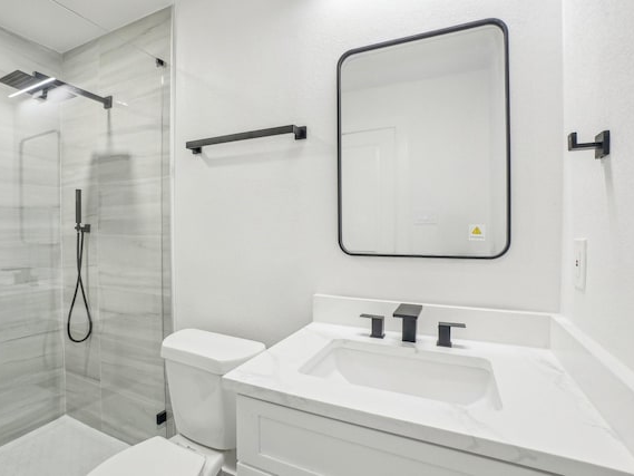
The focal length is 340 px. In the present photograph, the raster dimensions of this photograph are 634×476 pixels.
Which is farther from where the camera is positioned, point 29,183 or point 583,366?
point 29,183

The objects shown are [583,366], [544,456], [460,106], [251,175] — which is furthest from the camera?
[251,175]

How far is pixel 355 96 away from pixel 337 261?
631 millimetres

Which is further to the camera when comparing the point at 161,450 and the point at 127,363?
the point at 127,363

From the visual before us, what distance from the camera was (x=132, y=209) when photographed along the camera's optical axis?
1.72 metres

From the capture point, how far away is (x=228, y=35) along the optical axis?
1.53 meters

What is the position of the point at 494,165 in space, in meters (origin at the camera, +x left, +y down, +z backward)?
(-0.57, -0.23, -1.10)

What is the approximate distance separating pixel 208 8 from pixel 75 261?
4.91 ft

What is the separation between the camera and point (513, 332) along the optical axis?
107 centimetres

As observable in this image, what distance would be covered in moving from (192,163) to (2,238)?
1.04 metres

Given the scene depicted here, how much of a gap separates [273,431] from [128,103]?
173 centimetres

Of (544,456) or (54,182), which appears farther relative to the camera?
(54,182)

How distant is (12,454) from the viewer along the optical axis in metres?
1.68

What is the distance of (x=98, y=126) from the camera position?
1765 mm

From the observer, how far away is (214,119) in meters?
1.56

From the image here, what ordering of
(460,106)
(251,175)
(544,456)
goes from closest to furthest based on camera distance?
(544,456)
(460,106)
(251,175)

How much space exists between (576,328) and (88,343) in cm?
220

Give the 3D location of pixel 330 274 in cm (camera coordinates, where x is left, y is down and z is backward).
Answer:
(-5, 14, -133)

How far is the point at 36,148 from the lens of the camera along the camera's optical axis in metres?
1.73

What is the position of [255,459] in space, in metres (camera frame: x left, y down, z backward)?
(0.15, 0.54, -0.82)

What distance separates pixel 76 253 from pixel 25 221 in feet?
0.93

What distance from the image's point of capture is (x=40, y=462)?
5.45 feet

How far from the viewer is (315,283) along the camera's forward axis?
4.44 ft
